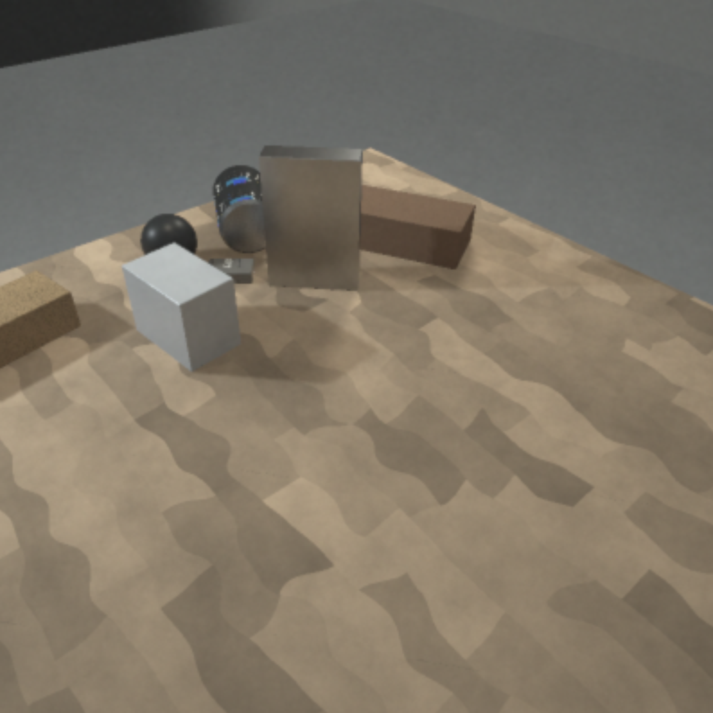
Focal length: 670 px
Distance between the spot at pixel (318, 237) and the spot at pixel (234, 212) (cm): 13
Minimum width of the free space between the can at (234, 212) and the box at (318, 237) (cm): 5
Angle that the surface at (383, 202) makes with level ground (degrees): 0
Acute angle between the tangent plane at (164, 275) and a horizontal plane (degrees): 0
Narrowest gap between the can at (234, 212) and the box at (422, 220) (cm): 5
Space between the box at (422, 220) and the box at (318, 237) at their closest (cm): 6
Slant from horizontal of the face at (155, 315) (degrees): 90
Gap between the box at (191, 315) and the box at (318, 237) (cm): 9
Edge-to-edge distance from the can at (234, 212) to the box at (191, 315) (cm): 11
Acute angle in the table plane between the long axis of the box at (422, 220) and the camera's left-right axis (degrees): 21
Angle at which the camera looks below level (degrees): 39
